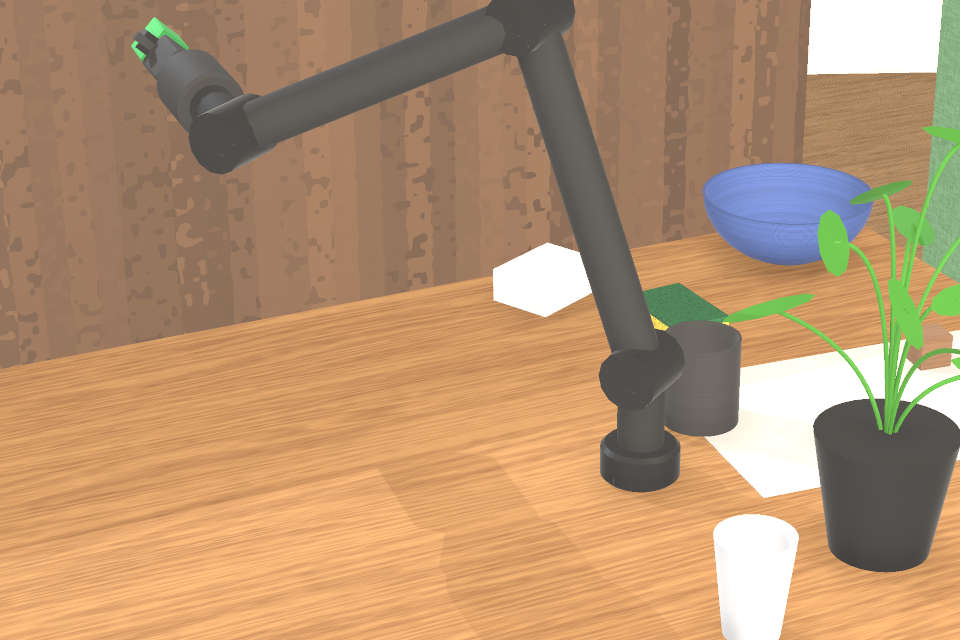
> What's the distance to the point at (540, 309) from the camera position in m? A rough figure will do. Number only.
2.4
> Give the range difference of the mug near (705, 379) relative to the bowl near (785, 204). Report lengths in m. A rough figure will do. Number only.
-0.5
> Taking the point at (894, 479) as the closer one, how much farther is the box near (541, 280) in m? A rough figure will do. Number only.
0.5
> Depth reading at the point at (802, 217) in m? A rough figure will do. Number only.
2.6
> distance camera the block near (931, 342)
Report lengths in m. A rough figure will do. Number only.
2.2
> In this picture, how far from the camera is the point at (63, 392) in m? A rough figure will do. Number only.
2.2
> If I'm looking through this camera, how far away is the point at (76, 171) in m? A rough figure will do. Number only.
2.3
